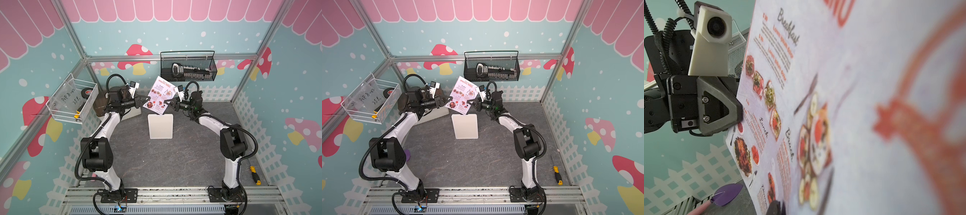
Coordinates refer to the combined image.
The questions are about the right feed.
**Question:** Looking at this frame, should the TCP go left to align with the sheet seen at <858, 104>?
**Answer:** no

